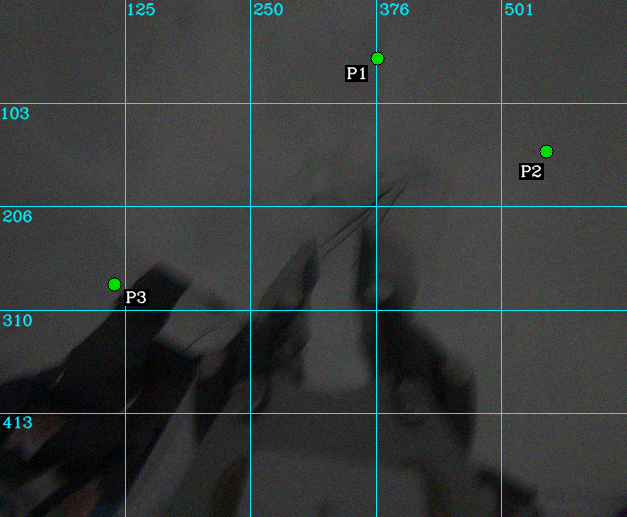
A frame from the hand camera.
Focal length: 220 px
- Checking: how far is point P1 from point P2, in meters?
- 0.113 m
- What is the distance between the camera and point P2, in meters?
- 0.130 m
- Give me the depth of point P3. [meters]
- 1.345 m
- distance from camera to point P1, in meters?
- 0.118 m
